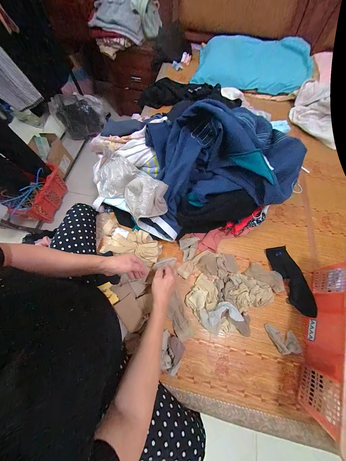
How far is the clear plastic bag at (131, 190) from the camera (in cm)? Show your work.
Edge pixels: (97, 164), (167, 210)
Real size ≈ 28.9 cm
Apparent size = √((167 − 97)² + (210 − 164)²) = 84 px
Focal length ≈ 150 px
Depth = focal length × real size / apparent size = 150 × 28.9 / 84 = 51.6 cm
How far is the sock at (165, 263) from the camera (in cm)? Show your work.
Edge pixels: (153, 266), (176, 261)
Real size ≈ 8.6 cm
Apparent size = √((176 − 153)² + (266 − 261)²) = 24 px
Depth = focal length × real size / apparent size = 150 × 8.6 / 24 = 53.8 cm
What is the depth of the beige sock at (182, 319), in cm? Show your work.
Edge pixels: (173, 292), (189, 339)
Real size ≈ 16.4 cm
Apparent size = √((189 − 173)² + (339 − 292)²) = 50 px
Depth = focal length × real size / apparent size = 150 × 16.4 / 50 = 49.2 cm
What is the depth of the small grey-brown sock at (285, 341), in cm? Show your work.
Edge pixels: (264, 325), (300, 353)
Real size ≈ 14.7 cm
Apparent size = √((300 − 264)² + (353 − 325)²) = 46 px
Depth = focal length × real size / apparent size = 150 × 14.7 / 46 = 47.9 cm
